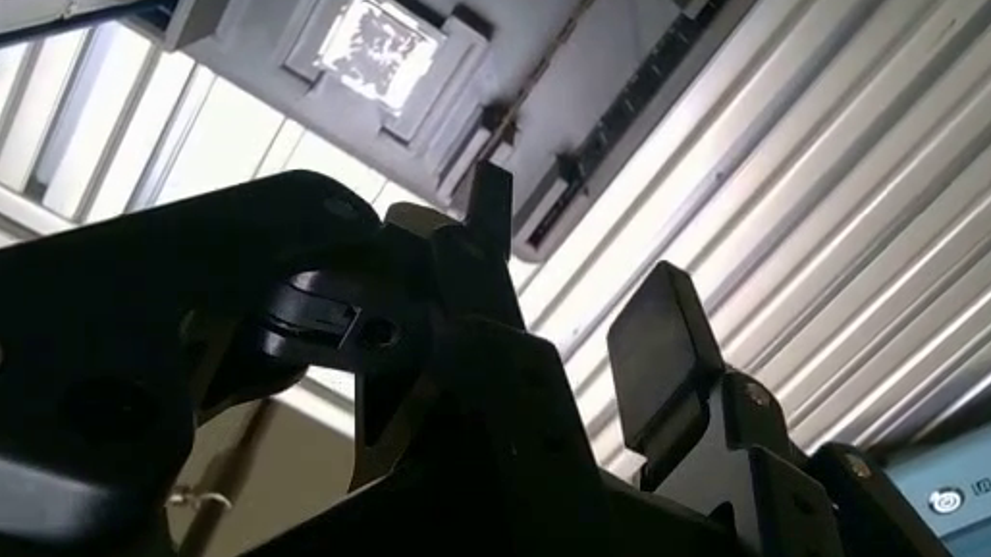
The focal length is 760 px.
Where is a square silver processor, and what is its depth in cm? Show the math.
Pixel: (378, 53)
Edge pixels: (335, 21), (422, 78)
Size in pixels = √((422 − 335)² + (78 − 21)²) = 104 px
Actual size ≈ 3.7 cm
Depth = focal length × actual size / size in pixels = 760 × 3.7 / 104 = 27.0 cm
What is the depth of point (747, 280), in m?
0.349
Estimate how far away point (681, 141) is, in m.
0.317
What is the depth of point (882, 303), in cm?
35.4
